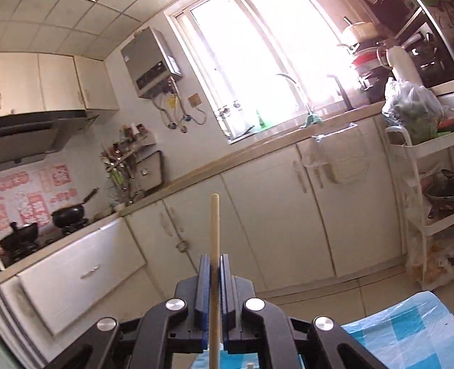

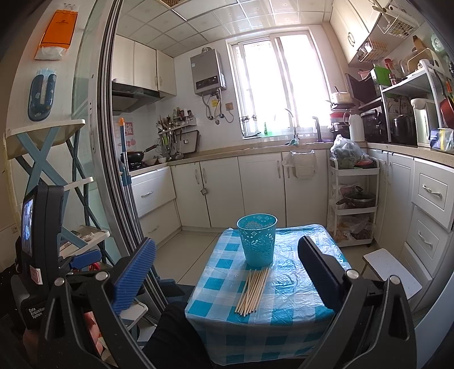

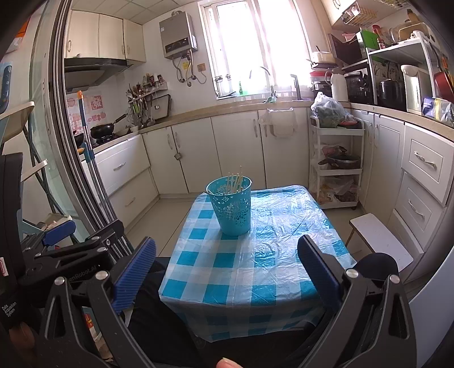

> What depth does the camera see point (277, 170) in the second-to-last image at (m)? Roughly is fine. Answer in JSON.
{"value_m": 1.4}
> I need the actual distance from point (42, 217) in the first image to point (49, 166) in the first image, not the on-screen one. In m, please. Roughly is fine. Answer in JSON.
{"value_m": 0.4}
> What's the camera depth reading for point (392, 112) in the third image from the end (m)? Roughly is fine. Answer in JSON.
{"value_m": 0.6}
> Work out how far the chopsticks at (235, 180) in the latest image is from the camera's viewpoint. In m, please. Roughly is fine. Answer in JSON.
{"value_m": 0.6}
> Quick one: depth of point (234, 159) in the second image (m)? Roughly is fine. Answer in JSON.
{"value_m": 1.5}
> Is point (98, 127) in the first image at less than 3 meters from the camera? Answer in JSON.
{"value": true}
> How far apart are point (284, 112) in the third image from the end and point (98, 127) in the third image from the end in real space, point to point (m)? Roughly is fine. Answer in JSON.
{"value_m": 1.7}
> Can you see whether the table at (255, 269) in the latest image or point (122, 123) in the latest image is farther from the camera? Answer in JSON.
{"value": "point (122, 123) in the latest image"}
